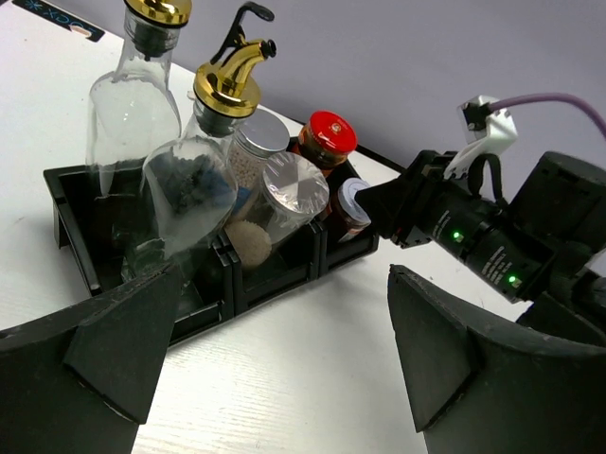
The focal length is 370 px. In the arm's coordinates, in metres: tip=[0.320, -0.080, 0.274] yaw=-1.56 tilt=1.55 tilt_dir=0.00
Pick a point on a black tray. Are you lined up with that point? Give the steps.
Black tray: at (222, 292)
Spot straight below the gripper: (151, 405)
Offset right in the image ~ 0.032 m
Offset up in the image ~ 0.094 m
Image right, in the arm's axes = (cos(yaw), sin(yaw)) = (cos(-1.56), sin(-1.56)) = (0.011, -1.000)
Image up, in the arm's axes = (-sin(yaw), cos(yaw)) = (1.000, 0.011)
Move = offset right * image right + offset up * image up = 0.032 * (0.011, -1.000) + 0.094 * (1.000, 0.011) = (0.094, -0.031) m
Goal = tip + move = (0.320, -0.080) + (0.094, -0.031) = (0.414, -0.111) m
Length of the move = sqrt(0.094**2 + (-0.031)**2) = 0.099 m
Lined up (within 0.02 m)? 0.099 >= 0.02, so no
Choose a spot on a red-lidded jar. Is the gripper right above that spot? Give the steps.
Red-lidded jar: at (327, 141)
Spot straight below the gripper: (151, 405)
Offset right in the image ~ 0.100 m
Offset up in the image ~ 0.259 m
Image right, in the arm's axes = (cos(yaw), sin(yaw)) = (cos(-1.56), sin(-1.56)) = (0.011, -1.000)
Image up, in the arm's axes = (-sin(yaw), cos(yaw)) = (1.000, 0.011)
Move = offset right * image right + offset up * image up = 0.100 * (0.011, -1.000) + 0.259 * (1.000, 0.011) = (0.260, -0.097) m
Goal = tip + move = (0.320, -0.080) + (0.260, -0.097) = (0.580, -0.177) m
Length of the move = sqrt(0.260**2 + (-0.097)**2) = 0.278 m
Lined up (within 0.02 m)? 0.278 >= 0.02, so no
